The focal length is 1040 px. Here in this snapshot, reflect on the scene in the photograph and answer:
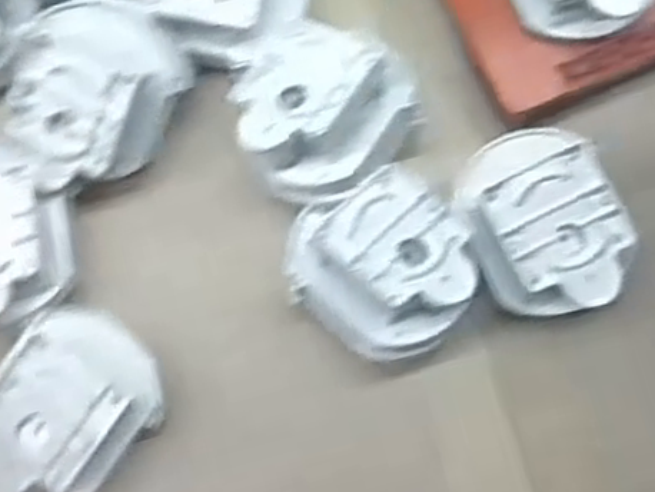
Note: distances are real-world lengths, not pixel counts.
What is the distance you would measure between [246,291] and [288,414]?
5.2cm

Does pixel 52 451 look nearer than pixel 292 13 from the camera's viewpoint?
Yes

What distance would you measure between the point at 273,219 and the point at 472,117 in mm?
94

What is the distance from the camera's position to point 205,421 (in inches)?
16.48

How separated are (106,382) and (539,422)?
6.86 inches

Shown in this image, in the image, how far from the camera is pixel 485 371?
42.7 cm

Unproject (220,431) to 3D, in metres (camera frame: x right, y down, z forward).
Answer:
(-0.043, 0.074, 0.418)

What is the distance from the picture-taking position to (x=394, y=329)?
38.5 centimetres

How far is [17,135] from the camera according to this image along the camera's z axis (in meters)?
0.387

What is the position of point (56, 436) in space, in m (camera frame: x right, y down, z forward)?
(-0.098, 0.069, 0.375)

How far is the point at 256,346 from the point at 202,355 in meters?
0.022

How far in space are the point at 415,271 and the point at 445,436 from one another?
83mm

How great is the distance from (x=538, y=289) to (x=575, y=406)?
74 mm

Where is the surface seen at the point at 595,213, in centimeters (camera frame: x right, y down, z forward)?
(9.7, -1.2, 38.2)

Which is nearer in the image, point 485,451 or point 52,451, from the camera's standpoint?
point 52,451

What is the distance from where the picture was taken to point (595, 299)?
0.379 m

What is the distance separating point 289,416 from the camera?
0.418 m

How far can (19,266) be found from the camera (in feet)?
1.235

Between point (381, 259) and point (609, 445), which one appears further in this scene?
point (609, 445)

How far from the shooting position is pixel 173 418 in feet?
1.376

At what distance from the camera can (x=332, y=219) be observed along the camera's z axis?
0.385 m
